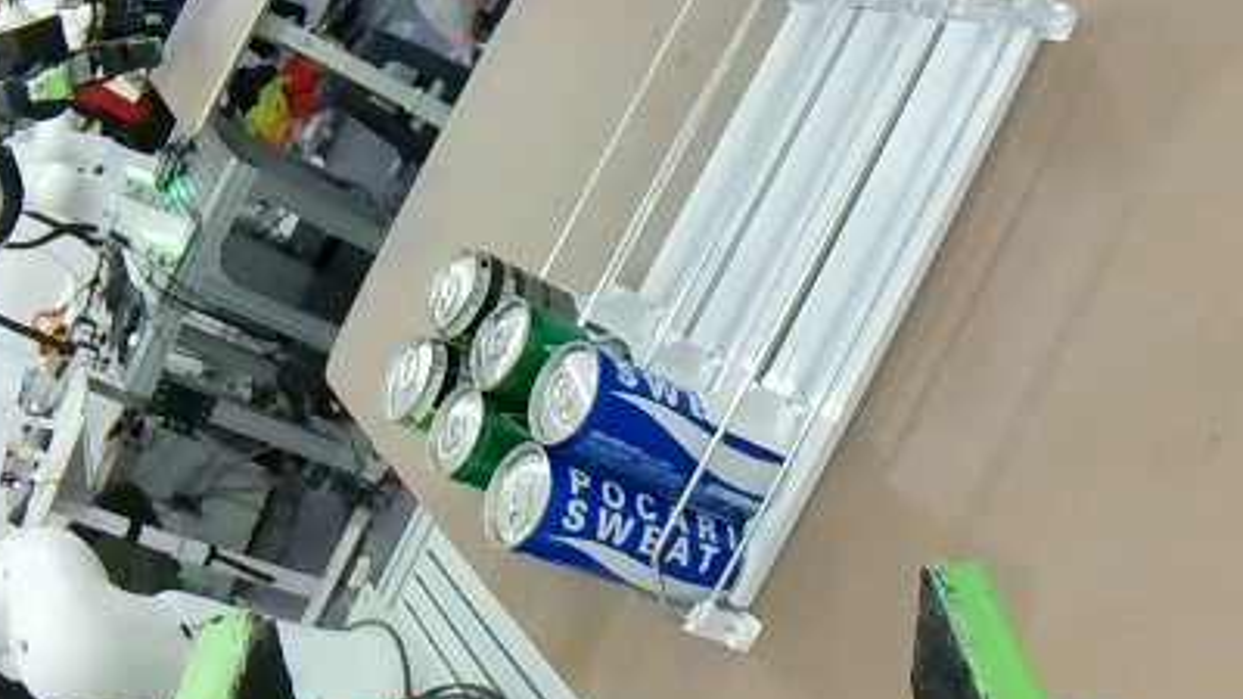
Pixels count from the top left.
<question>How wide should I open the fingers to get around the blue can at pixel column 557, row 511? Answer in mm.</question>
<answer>49 mm, roughly.</answer>
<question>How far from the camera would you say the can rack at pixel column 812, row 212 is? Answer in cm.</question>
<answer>Roughly 65.2 cm.</answer>
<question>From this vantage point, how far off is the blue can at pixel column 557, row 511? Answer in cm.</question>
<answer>It's about 51.1 cm away.</answer>
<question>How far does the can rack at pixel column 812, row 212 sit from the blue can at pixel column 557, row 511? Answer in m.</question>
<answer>The distance is about 0.247 m.</answer>
